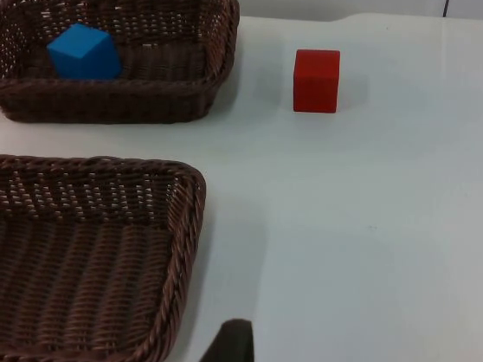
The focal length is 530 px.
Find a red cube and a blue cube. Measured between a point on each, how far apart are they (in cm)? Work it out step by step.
Red cube: pixel (318, 67), depth ≈ 57.1 cm
Blue cube: pixel (83, 53), depth ≈ 56.5 cm
Offset across the image ≈ 25.0 cm
Depth offset = 57.1 - 56.5 = 0.6 cm
Straight-line distance = √(offset across the image² + depth offset²) = √(25.0² + 0.6²) = 25.0 cm
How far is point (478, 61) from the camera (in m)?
0.650
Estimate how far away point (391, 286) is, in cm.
44.9
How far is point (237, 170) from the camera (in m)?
0.545
